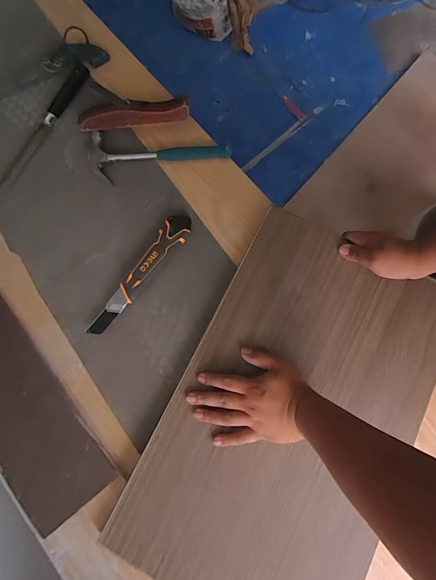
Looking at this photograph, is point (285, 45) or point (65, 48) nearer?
point (65, 48)

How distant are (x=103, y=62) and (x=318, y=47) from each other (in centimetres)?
105.1

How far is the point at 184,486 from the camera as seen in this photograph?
0.49m

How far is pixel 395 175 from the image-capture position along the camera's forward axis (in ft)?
3.77

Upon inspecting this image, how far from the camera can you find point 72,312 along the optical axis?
1.823 feet

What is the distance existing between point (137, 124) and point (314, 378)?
51.5 cm

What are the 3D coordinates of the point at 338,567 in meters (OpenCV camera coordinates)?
(0.169, 0.379, 0.473)

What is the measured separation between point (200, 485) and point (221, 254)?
1.122 ft

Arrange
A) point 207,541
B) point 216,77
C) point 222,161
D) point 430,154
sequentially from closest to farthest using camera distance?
1. point 207,541
2. point 222,161
3. point 430,154
4. point 216,77

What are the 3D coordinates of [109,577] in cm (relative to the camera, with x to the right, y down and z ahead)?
(-15.1, 40.6, 51.1)

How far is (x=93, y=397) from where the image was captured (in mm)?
541

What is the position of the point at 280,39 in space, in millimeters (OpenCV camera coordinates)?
(255, -1021, 1222)

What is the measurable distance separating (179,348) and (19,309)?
27.6 centimetres

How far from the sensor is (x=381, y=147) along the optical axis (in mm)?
1152

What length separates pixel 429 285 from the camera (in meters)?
0.50

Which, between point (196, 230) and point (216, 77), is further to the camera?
point (216, 77)

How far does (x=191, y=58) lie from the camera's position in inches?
49.86

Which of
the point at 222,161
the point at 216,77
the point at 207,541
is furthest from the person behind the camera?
the point at 216,77

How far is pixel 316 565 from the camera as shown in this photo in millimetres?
474

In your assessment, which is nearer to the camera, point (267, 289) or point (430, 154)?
point (267, 289)

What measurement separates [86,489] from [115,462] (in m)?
0.05

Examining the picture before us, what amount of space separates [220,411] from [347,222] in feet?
3.03

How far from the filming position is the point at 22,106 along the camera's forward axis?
611mm
